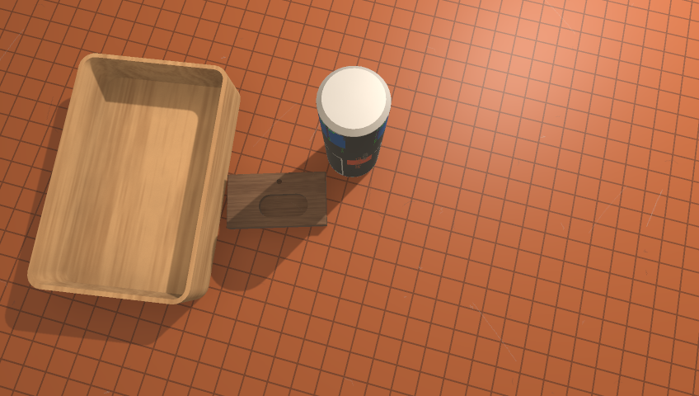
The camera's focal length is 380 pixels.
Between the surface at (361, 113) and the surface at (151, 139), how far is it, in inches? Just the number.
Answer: 9.9
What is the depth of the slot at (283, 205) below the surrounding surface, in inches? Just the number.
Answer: 0.3
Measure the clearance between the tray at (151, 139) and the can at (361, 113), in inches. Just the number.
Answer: 3.9
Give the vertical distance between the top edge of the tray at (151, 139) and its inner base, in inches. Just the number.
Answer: 1.6
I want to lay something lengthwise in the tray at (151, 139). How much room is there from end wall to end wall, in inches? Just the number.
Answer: 8.4
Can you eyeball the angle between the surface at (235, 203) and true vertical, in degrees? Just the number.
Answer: 90
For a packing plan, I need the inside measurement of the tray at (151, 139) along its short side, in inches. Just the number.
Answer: 5.3
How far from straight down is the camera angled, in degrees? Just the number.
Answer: 10
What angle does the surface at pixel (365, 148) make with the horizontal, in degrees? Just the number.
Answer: 90
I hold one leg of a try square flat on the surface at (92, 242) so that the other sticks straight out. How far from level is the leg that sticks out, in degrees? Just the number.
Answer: 90
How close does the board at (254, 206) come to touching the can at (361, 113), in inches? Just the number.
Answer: 0.3
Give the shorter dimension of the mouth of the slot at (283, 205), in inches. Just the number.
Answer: 0.9
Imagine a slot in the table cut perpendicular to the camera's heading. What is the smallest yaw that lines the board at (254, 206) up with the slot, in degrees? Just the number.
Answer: 2
